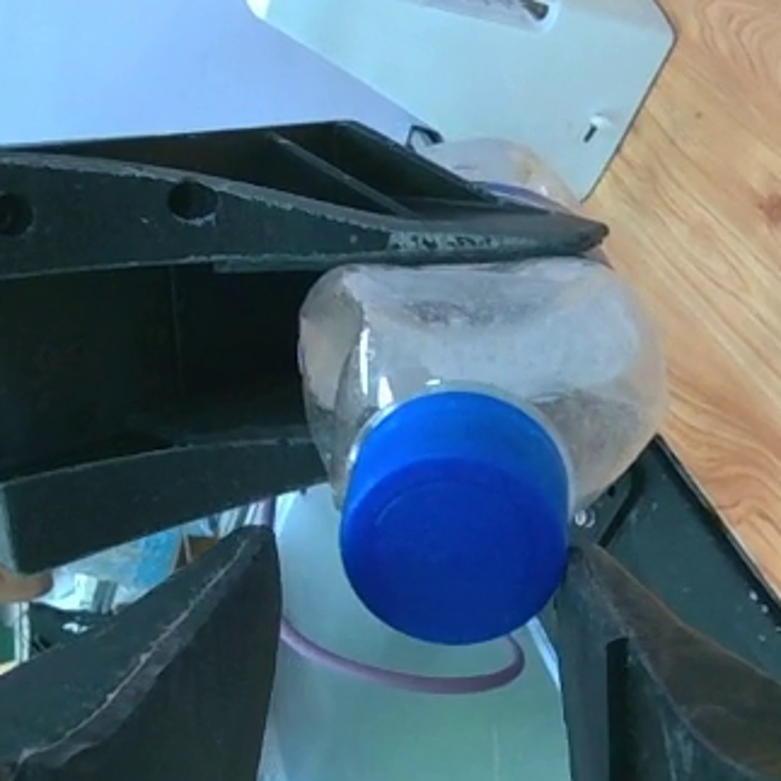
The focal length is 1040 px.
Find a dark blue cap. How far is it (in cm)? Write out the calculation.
Location: (453, 516)
Edge pixels: (454, 390), (454, 644)
Span in the image = 644 - 390 = 254 px
Physical span ≈ 3.3 cm
Depth = focal length * physical span / span in the image = 1040 * 3.3 / 254 = 13.5 cm
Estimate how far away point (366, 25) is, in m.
0.490
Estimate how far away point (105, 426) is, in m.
0.219
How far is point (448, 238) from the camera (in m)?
0.202
